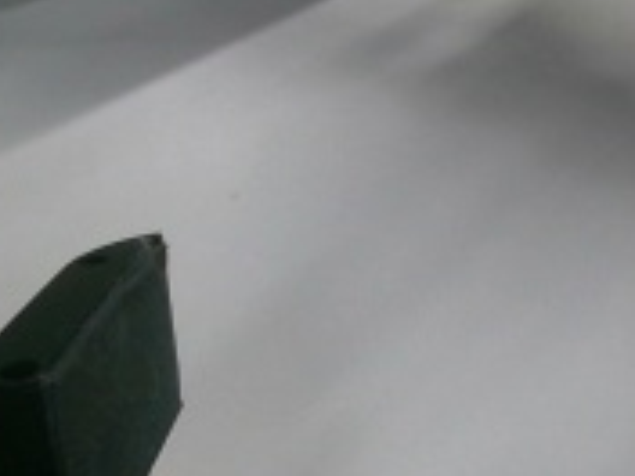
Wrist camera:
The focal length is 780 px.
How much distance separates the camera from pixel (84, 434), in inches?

About 3.1 in.

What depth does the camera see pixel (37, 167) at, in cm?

The camera is 19.6 cm from pixel (37, 167).

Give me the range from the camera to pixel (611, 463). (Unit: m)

The camera is 0.185 m from pixel (611, 463).

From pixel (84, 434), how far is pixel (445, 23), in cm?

Close to 22.7 cm.

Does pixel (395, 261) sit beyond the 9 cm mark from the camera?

yes

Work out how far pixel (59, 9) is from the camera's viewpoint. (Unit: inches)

About 9.1 in.

